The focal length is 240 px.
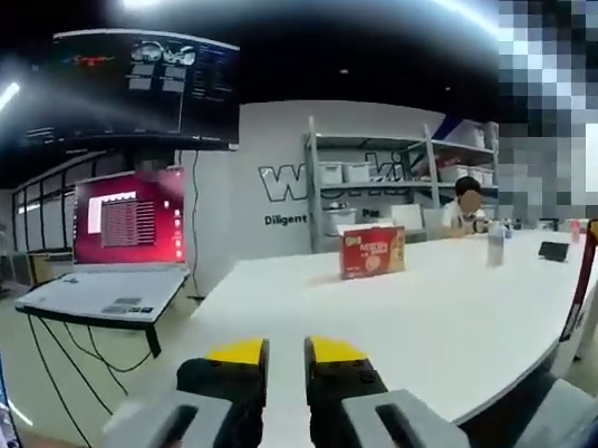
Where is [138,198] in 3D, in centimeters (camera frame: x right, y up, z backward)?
(-37.8, 6.2, -46.4)

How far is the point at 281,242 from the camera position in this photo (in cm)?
296.6

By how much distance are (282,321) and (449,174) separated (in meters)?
3.26

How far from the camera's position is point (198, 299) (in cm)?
264.0

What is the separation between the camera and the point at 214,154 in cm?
261.8

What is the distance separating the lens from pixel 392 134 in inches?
121.68

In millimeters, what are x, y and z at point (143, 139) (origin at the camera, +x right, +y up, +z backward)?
(-356, 197, -431)

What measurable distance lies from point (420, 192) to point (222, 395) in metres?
3.58

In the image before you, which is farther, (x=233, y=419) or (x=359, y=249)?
(x=359, y=249)

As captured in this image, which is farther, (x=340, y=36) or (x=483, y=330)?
(x=340, y=36)

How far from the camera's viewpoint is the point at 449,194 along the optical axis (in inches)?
117.90

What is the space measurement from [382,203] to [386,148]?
762mm

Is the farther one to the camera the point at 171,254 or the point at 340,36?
the point at 340,36

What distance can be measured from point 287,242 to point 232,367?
290.3 cm

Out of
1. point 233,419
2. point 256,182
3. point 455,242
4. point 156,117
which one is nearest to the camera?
point 233,419

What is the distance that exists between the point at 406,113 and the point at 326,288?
3.47m

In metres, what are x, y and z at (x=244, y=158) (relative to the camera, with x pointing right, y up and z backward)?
(-0.682, 0.829, -2.859)

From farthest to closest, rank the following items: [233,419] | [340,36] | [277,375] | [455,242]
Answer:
[340,36]
[455,242]
[277,375]
[233,419]

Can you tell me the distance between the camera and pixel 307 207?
9.800ft

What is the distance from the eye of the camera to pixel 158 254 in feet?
1.51

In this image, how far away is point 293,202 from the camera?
2964mm

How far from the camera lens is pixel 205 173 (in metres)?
2.61

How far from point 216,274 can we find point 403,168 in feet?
9.47
